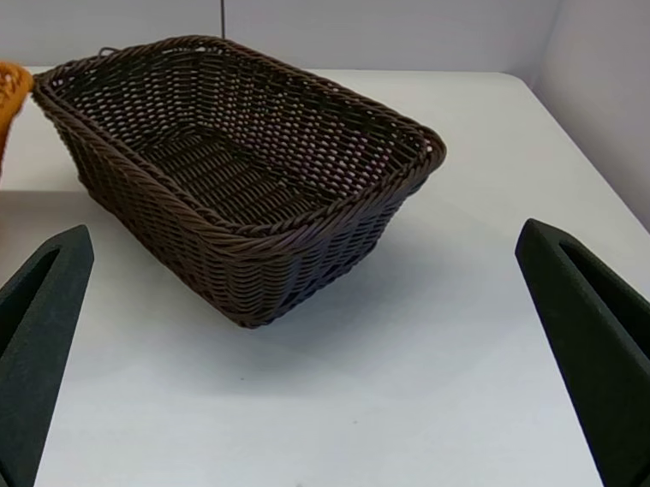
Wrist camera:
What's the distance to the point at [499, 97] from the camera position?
Approximately 77 centimeters.
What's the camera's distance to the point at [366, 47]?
Approximately 77 centimeters.
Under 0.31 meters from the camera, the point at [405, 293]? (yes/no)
No.
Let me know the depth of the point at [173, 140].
Approximately 58 centimeters.
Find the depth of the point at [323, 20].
Approximately 74 centimeters.
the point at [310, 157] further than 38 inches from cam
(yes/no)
No.
